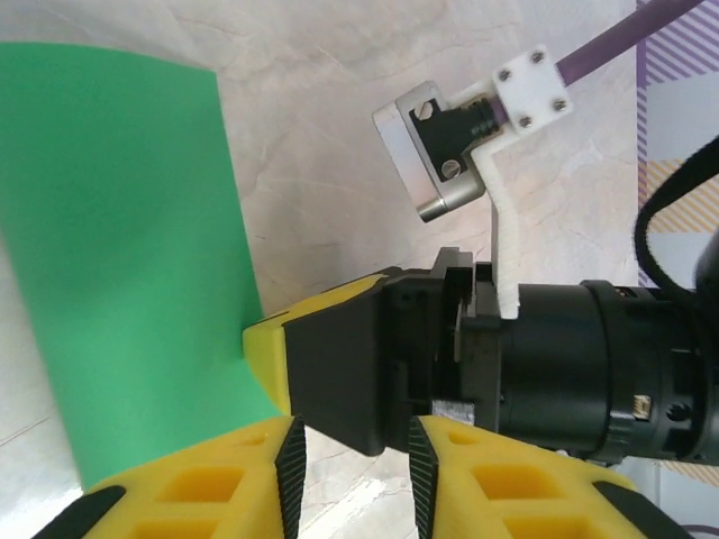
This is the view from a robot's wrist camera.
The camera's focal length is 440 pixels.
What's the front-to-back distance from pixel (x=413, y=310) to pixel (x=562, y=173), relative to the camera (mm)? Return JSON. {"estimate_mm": 216}
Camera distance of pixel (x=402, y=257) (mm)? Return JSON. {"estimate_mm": 247}
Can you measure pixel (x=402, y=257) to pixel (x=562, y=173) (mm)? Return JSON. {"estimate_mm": 200}
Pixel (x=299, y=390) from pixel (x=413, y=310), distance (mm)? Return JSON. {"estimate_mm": 50}
